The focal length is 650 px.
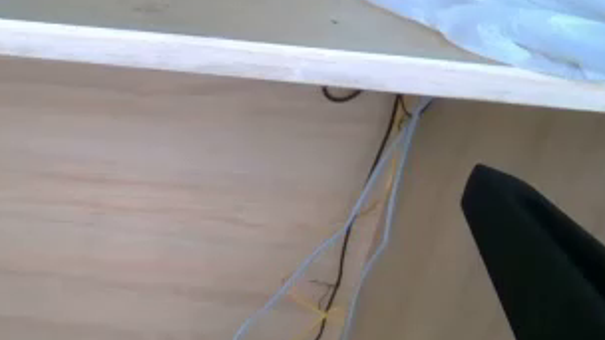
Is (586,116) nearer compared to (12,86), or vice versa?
(586,116)

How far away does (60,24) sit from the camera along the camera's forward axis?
290 millimetres

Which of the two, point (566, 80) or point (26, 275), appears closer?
point (566, 80)

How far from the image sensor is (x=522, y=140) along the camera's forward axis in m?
0.621

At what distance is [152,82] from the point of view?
80.1cm

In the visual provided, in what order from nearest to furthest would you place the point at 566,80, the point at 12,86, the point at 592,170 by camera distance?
1. the point at 566,80
2. the point at 592,170
3. the point at 12,86

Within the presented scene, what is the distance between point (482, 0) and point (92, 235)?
2.350ft

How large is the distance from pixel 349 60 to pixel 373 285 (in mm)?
656

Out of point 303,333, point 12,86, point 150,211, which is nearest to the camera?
point 12,86

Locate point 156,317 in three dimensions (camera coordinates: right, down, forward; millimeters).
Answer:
(-233, 235, 998)

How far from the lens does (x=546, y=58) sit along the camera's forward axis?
1.048 ft

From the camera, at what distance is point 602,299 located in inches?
4.02

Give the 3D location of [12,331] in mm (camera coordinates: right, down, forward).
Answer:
(-476, 266, 989)

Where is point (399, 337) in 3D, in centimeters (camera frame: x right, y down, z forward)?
(11.5, 21.0, 84.1)

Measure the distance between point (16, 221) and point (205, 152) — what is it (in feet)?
0.985

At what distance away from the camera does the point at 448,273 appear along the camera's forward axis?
2.403 ft

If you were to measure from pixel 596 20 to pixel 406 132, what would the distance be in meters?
0.520

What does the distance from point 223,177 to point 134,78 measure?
182 mm

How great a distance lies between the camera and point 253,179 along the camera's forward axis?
885mm

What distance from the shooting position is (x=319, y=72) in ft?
1.028

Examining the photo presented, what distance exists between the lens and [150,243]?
0.924 m

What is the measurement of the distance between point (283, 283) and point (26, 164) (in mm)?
414

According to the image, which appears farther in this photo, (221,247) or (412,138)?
(221,247)
